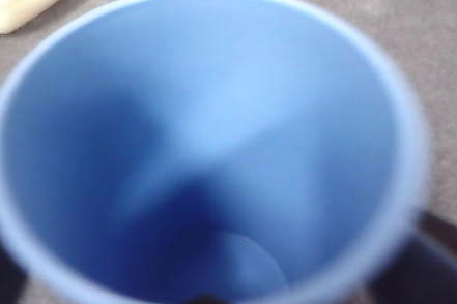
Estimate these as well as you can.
How far the fingers are from the cup seen at column 201, row 140?
1.3 centimetres.
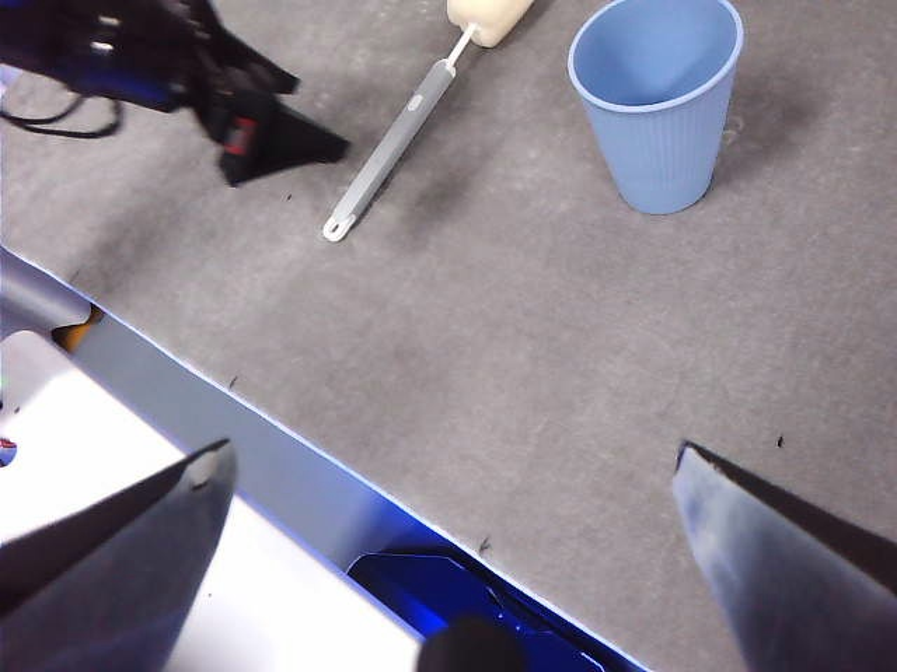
How far the fingers are from the cup seen at column 652, row 62?
A. 7.8 centimetres B. 29.3 centimetres C. 4.0 centimetres D. 15.1 centimetres
B.
